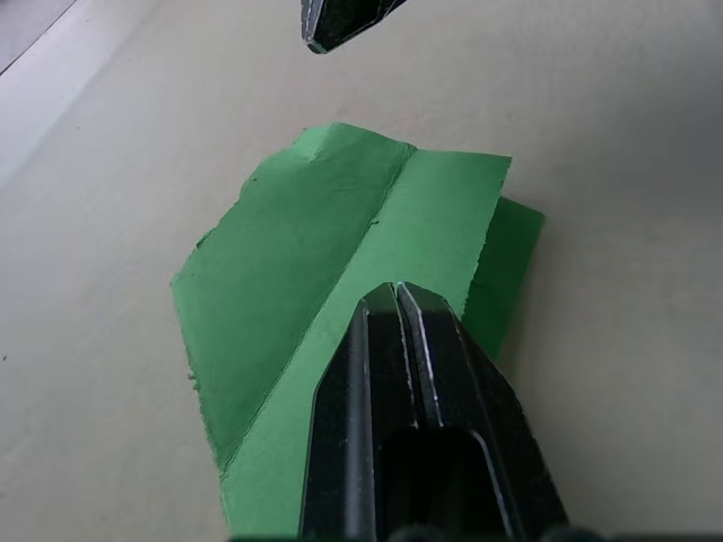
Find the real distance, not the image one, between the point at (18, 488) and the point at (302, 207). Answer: ~10.2cm
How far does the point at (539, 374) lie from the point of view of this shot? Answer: ~11.2cm
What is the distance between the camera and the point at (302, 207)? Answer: ~12.8cm
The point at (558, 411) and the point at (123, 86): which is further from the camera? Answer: the point at (123, 86)
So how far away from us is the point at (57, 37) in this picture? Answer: ~24.0cm
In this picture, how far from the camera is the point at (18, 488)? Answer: ~11.1cm
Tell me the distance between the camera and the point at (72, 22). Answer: ~24.6cm
